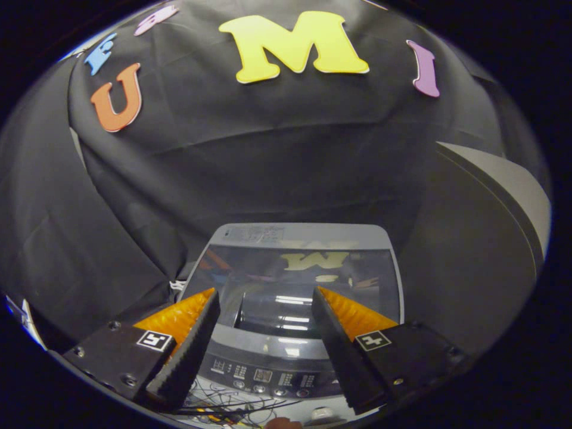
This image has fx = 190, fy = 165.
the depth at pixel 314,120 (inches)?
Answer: roughly 18.5 inches
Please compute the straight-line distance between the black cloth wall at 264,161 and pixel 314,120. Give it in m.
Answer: roughly 0.211 metres
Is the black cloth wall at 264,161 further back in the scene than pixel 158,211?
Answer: no
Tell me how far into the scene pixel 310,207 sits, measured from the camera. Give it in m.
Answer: roughly 0.673 metres
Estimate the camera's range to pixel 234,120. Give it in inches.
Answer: roughly 18.9 inches
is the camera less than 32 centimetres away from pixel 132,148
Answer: no
